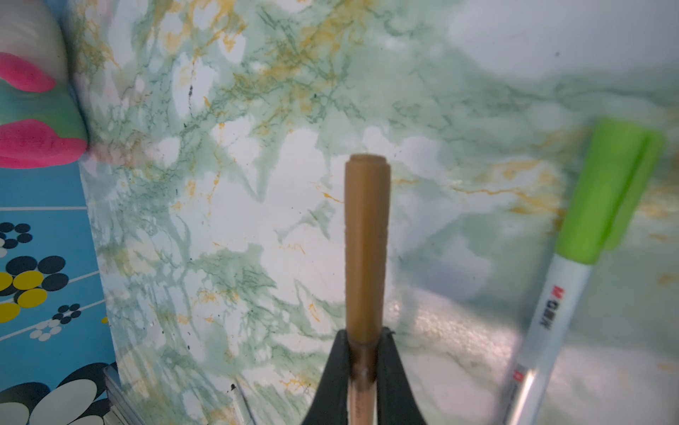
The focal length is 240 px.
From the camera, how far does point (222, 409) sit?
236 millimetres

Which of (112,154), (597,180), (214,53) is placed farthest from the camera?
(112,154)

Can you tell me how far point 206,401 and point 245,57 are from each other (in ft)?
1.031

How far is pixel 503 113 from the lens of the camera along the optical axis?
86 mm

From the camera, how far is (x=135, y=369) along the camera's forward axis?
1.173 feet

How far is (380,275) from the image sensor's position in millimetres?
71

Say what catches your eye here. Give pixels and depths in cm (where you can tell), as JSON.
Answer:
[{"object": "capped brown pen", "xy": [367, 239]}, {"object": "green pen", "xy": [610, 191], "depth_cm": 6.9}]

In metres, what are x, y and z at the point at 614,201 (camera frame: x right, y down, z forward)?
(0.074, -0.001, 0.069)

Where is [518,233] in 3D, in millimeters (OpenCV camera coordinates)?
(60, 10, 90)

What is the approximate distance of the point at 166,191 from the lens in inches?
8.75

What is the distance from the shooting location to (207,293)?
215 mm

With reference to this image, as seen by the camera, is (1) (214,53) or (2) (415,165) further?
(1) (214,53)

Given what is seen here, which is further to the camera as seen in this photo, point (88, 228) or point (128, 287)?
point (88, 228)

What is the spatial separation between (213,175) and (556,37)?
8.09 inches

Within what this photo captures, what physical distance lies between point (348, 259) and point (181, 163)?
203mm

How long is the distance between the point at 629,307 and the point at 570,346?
0.023 m

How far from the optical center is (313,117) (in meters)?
0.127

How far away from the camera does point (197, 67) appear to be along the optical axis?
0.556ft
